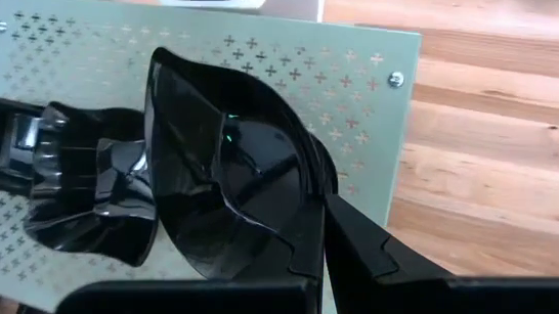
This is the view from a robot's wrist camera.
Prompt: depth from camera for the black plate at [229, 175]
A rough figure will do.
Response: 13cm, roughly.

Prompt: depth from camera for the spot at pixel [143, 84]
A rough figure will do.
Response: 23cm, roughly.

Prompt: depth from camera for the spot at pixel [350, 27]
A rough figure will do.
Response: 20cm, roughly.

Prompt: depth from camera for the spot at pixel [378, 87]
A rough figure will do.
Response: 19cm, roughly.

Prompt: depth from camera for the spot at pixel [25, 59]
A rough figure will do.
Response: 26cm, roughly.

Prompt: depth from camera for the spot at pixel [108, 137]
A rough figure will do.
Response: 22cm, roughly.

